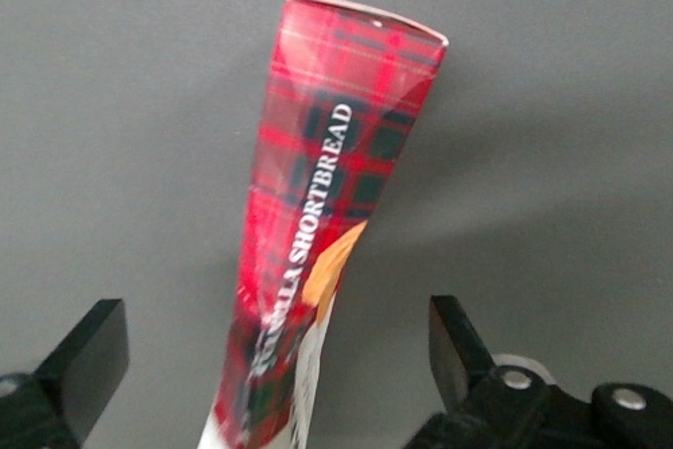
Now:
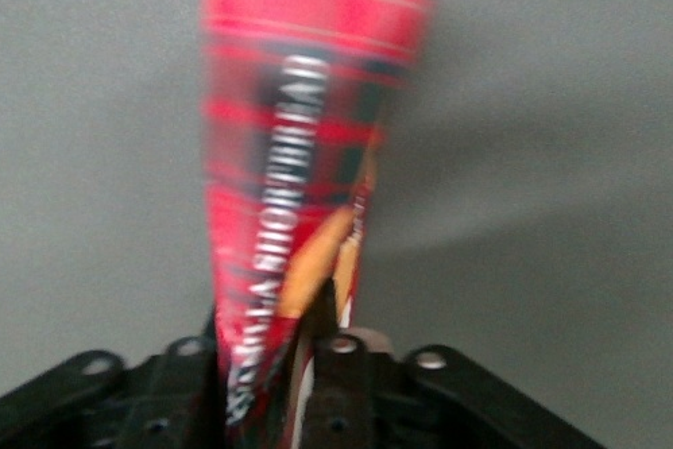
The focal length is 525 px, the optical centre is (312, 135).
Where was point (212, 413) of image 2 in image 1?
on the gripper
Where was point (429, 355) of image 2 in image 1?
on the gripper
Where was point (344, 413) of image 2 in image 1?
on the gripper
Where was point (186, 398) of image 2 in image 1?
on the gripper
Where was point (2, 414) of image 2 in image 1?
on the gripper
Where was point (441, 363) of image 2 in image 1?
on the gripper
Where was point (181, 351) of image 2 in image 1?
on the gripper
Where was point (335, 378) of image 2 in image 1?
on the gripper
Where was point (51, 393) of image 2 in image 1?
on the gripper
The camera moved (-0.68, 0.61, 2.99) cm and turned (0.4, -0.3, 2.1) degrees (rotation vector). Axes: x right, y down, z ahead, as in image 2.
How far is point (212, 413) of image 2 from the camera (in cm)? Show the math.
Same point in image 1: it moves with the camera, so can't triangulate
Estimated depth ≈ 11.0 cm
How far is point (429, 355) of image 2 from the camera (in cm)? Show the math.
Same point in image 1: it moves with the camera, so can't triangulate
Estimated depth ≈ 10.9 cm
